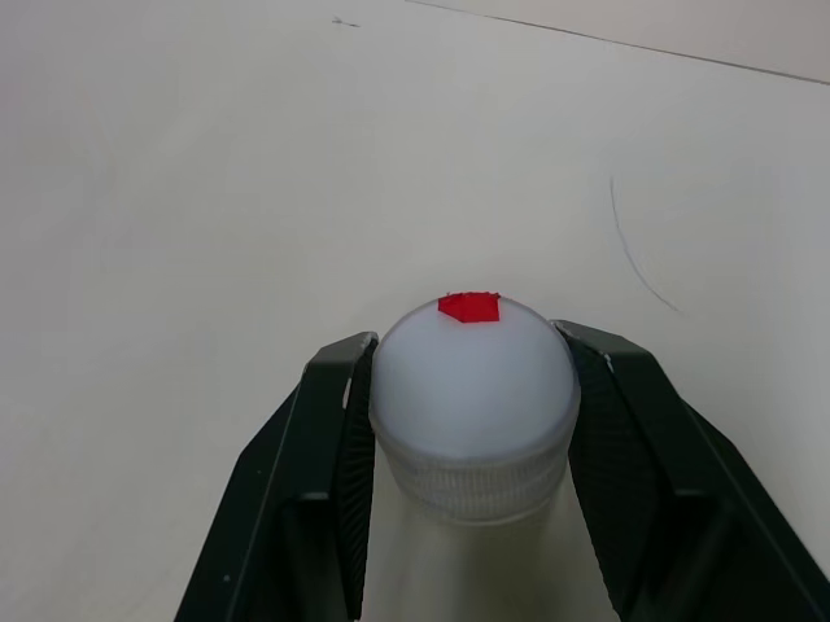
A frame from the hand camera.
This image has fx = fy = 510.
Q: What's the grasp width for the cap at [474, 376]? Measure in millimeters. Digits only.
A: 33
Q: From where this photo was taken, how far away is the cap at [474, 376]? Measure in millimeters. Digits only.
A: 78
